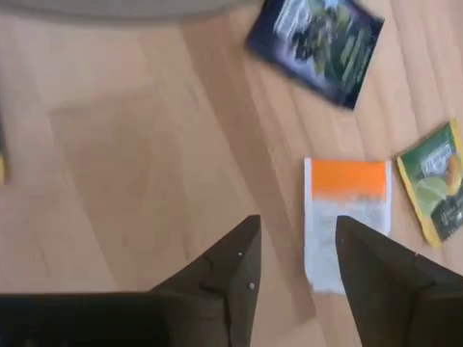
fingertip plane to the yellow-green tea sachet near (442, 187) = 11.5 cm.
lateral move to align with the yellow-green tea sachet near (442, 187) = Right: 11.3 cm.
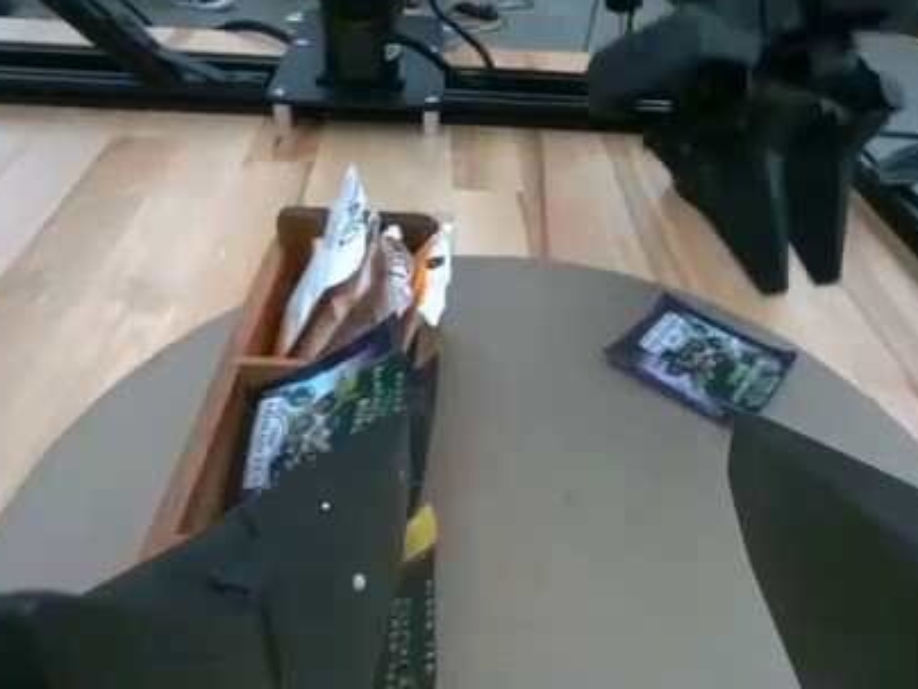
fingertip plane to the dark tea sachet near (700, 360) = 23.7 cm.
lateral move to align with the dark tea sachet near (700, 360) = Right: 8.3 cm.
